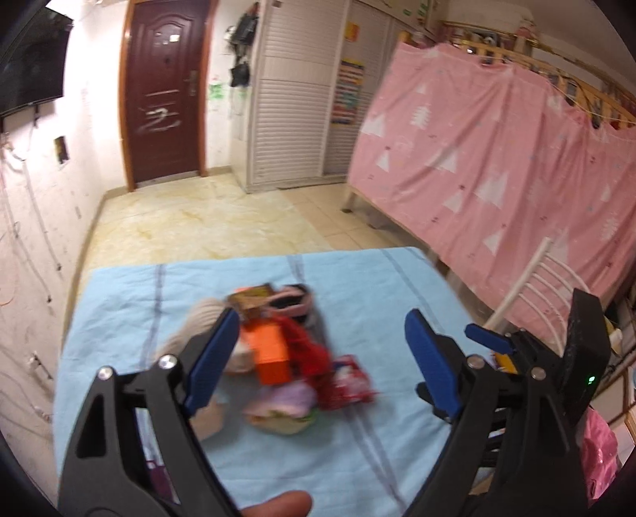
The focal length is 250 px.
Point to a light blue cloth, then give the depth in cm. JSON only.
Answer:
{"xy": [378, 286], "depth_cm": 35.6}

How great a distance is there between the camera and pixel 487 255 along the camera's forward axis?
44.27 inches

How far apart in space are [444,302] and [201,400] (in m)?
0.369

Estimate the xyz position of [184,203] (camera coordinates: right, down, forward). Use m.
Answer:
(-1.189, -0.414, 1.856)

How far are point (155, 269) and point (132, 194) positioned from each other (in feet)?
7.683

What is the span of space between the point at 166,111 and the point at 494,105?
8.656ft

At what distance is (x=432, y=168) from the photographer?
1.363m

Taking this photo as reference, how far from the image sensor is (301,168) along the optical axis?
2280 millimetres

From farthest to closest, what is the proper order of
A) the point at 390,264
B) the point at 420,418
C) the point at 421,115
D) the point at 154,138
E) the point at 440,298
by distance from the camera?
the point at 154,138 → the point at 421,115 → the point at 390,264 → the point at 440,298 → the point at 420,418

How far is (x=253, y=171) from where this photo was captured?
6.656 ft

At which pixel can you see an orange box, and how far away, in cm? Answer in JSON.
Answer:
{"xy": [270, 354], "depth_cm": 18.3}

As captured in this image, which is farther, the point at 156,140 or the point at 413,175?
the point at 156,140

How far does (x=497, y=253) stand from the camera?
3.542ft

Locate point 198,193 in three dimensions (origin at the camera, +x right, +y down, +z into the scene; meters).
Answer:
(-1.137, -0.539, 2.026)

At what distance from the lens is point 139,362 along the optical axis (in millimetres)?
192

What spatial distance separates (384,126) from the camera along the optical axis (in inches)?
61.16

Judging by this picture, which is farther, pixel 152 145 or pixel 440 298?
pixel 152 145

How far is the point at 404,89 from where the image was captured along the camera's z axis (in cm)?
137.4

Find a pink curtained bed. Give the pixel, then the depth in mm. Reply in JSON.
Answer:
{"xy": [497, 167], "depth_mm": 1055}

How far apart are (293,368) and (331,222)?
1791mm
